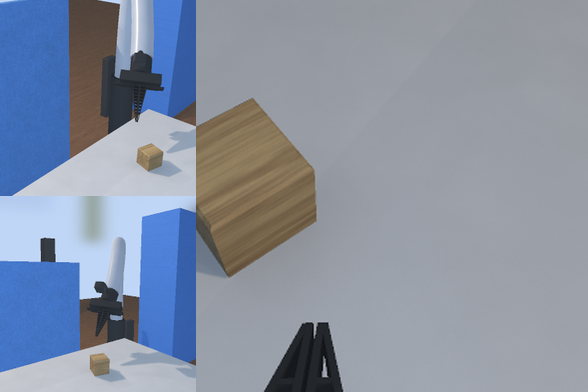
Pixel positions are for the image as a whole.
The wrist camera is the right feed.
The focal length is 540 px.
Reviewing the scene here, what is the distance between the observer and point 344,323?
0.211 meters

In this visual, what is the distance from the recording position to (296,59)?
0.278 meters

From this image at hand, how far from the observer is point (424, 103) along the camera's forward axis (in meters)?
0.270

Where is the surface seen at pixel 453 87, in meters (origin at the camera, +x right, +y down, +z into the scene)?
(0.031, -0.056, 0.277)

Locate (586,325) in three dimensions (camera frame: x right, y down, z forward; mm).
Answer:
(75, 50, 220)

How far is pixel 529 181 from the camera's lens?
0.252 meters

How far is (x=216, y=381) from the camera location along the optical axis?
0.195 m

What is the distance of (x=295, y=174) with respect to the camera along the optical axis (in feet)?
0.632

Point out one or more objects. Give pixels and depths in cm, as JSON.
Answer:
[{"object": "cube", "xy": [240, 185], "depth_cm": 18.8}]

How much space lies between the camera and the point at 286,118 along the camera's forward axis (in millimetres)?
258

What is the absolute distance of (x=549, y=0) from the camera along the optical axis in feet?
1.049
